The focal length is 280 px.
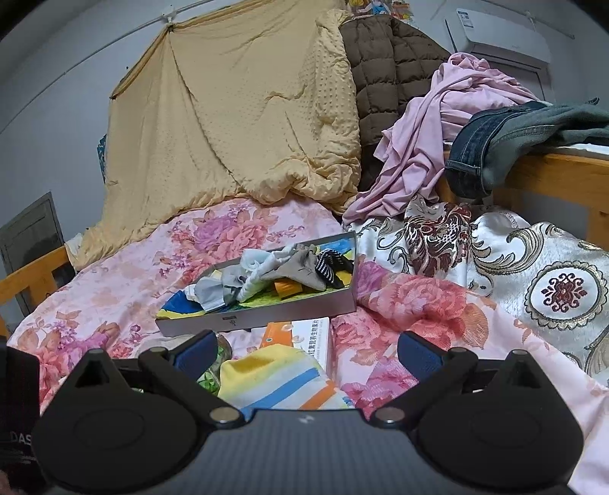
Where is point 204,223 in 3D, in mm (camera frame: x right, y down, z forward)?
(-320, -127, 825)

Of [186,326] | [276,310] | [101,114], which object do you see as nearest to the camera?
[276,310]

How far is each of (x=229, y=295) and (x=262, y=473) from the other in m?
0.484

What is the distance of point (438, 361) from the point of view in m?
0.091

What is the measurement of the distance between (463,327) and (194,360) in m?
0.236

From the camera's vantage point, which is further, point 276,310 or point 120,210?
point 120,210

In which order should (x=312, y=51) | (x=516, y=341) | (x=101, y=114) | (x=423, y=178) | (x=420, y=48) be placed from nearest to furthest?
1. (x=516, y=341)
2. (x=423, y=178)
3. (x=420, y=48)
4. (x=312, y=51)
5. (x=101, y=114)

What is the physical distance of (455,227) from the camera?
1.083 ft

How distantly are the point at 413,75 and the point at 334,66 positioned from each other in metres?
0.261

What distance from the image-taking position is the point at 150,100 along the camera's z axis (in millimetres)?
1015

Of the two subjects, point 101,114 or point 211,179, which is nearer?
point 211,179

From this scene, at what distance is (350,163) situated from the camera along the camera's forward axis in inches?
31.13

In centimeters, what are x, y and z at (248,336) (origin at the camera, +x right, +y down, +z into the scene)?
(-8.7, 10.5, 40.2)

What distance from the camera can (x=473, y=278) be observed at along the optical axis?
277 millimetres

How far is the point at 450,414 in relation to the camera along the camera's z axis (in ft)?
0.168

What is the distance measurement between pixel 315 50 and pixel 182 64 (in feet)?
2.263

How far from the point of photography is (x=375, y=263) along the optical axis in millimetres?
465

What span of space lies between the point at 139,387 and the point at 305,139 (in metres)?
0.978

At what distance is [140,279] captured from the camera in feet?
2.125

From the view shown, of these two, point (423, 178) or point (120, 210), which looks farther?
point (120, 210)

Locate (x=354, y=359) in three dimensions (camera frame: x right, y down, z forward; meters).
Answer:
(0.050, 0.102, 0.291)

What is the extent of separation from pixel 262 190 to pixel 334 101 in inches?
13.98

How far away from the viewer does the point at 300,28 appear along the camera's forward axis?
3.138ft
